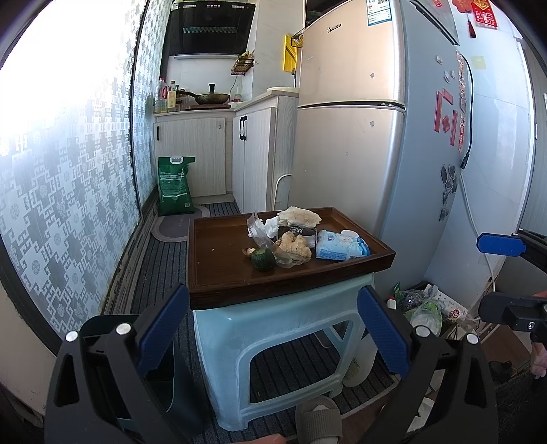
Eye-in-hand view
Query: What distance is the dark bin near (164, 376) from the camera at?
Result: 15.9 inches
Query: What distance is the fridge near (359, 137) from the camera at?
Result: 14.3 inches
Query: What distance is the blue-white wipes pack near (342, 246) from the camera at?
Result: 10.5 inches
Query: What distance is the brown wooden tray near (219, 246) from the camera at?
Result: 11.5 inches
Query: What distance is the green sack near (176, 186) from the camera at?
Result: 52.8 inches
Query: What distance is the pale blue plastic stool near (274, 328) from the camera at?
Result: 8.6 inches
